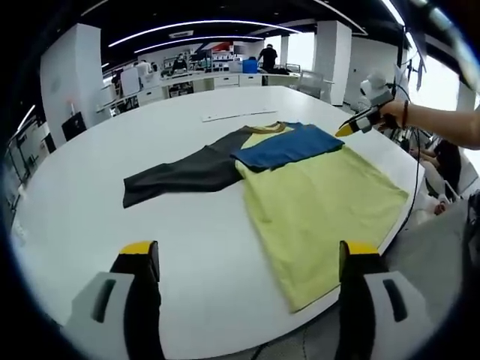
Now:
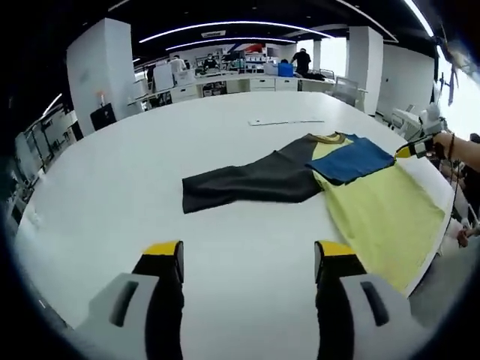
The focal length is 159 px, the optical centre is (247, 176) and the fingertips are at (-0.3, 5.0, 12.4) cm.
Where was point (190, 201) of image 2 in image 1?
[129, 197]
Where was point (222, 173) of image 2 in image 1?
[154, 170]
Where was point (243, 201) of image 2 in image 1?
[167, 193]
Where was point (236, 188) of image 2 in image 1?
[162, 182]
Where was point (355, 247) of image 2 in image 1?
[267, 232]
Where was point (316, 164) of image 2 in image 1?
[241, 154]
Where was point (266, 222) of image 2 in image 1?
[186, 209]
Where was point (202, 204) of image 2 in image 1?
[137, 199]
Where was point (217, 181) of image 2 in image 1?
[149, 178]
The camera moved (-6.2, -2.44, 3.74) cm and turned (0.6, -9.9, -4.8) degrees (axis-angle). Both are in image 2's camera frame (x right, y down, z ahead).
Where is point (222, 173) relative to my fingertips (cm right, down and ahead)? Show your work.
Same point in image 1: (154, 170)
Lens distortion: too large to triangulate
Depth by eye ~ 29.9 cm
Right of the camera = (x - centre x) * depth / focal length = (222 - 247) * 29.9 / 159 = -4.7 cm
Down from the camera = (y - centre y) * depth / focal length = (173 - 176) * 29.9 / 159 = -0.6 cm
From the fingertips = (right, down, depth) - fingertips = (-4.7, -0.6, 29.9) - (-0.3, 5.0, 12.4) = (-4.4, -5.6, 17.5) cm
Would the fingertips close on that exact spot? no
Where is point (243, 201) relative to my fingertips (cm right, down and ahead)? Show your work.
Same point in image 1: (167, 193)
Lens distortion: too large to triangulate
Depth by eye ~ 25.4 cm
Right of the camera = (x - centre x) * depth / focal length = (243 - 247) * 25.4 / 159 = -0.6 cm
Down from the camera = (y - centre y) * depth / focal length = (201 - 176) * 25.4 / 159 = 4.0 cm
From the fingertips = (right, down, depth) - fingertips = (-0.6, 4.0, 25.4) - (-0.3, 5.0, 12.4) = (-0.3, -1.0, 13.0) cm
Would the fingertips close on that exact spot? no
